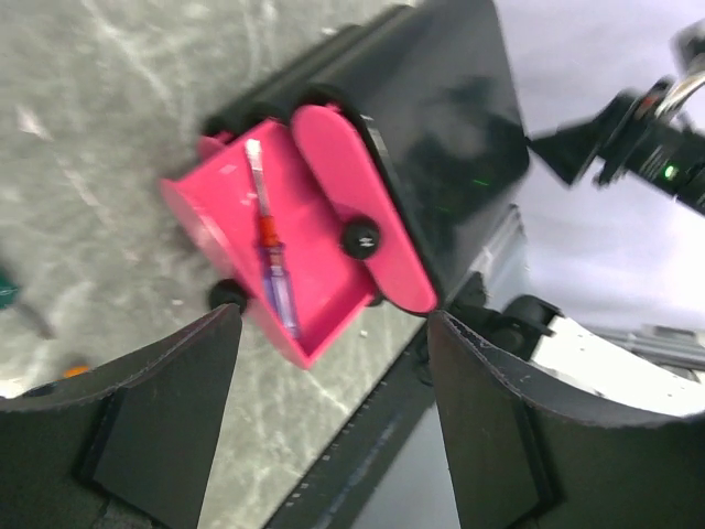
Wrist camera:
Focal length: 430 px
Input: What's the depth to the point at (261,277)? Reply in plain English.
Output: About 330 mm.
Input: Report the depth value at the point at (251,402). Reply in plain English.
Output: The camera is 425 mm from the point at (251,402).
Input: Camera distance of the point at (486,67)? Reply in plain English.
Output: The depth is 330 mm.
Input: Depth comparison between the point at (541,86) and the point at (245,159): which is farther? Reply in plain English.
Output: I'd go with the point at (541,86).
